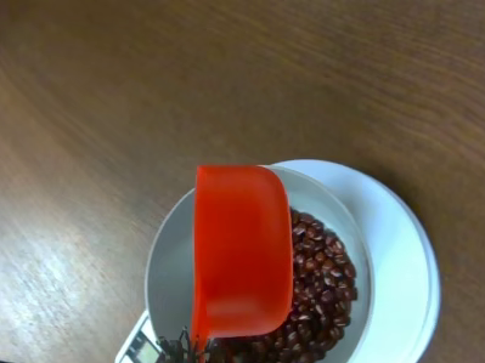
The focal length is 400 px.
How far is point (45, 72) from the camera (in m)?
0.459
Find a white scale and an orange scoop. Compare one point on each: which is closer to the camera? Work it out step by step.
White scale: at (405, 304), depth ≈ 20.2 cm
Orange scoop: at (243, 211), depth ≈ 10.6 cm
Compare the depths: 10.6 < 20.2
Answer: orange scoop
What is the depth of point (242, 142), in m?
0.312
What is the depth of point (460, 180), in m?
0.235
